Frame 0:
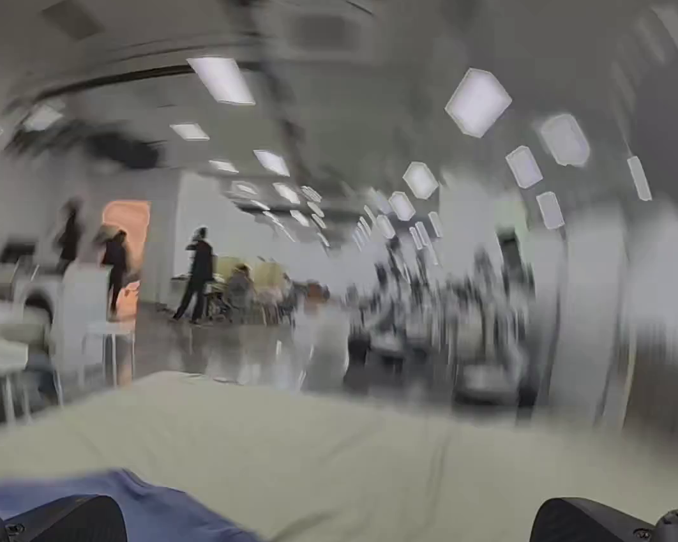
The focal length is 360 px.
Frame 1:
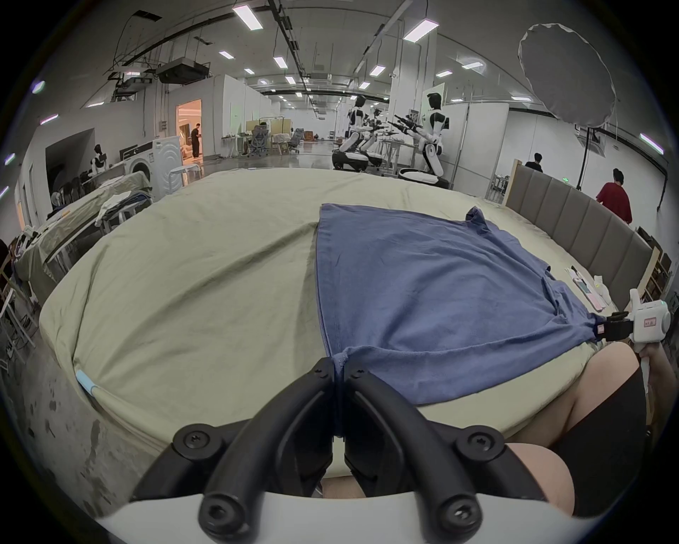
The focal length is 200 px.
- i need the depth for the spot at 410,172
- 251.4 centimetres from the camera.
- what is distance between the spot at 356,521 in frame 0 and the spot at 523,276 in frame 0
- Close to 283.8 centimetres.
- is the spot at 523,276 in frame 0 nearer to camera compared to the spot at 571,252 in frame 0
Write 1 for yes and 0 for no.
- 1
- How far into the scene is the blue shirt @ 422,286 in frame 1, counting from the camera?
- Somewhere near 26.1 centimetres.
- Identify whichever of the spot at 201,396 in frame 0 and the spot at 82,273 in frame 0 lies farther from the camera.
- The spot at 82,273 in frame 0.
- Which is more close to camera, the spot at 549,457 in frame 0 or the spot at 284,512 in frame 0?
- The nearer one is the spot at 284,512 in frame 0.
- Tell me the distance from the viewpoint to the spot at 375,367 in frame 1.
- Approximately 15.0 centimetres.
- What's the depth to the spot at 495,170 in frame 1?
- 202.7 centimetres or so.
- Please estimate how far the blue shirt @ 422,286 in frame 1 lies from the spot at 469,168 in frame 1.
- approx 360.5 centimetres
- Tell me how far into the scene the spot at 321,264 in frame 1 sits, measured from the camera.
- Around 28.4 centimetres.
